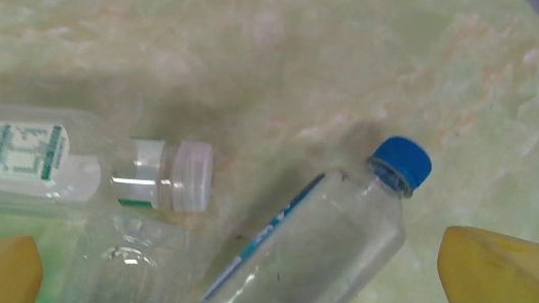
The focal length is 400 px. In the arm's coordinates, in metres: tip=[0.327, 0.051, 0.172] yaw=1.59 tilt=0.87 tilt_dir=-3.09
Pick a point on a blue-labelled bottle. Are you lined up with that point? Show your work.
Blue-labelled bottle: pixel (334, 236)
Spot straight below the gripper: (247, 268)
Gap right in the image ≈ 0.044 m
Gap up in the image ≈ 0.014 m
Image right, in the arm's axes = (cos(yaw), sin(yaw)) = (cos(1.59), sin(1.59)) = (-0.019, 1.000)
Image up, in the arm's axes = (-sin(yaw), cos(yaw)) = (-1.000, -0.019)
Move = gap right × image right + gap up × image up = 0.044 × (-0.019, 1.000) + 0.014 × (-1.000, -0.019) = (-0.015, 0.044) m
Target = tip + move = (0.327, 0.051) + (-0.015, 0.044) = (0.312, 0.095) m
Length of the move = √((-0.015)² + 0.044²) = 0.046 m
Lined up (within 0.02 m)? 0.046 ≥ 0.02, so no
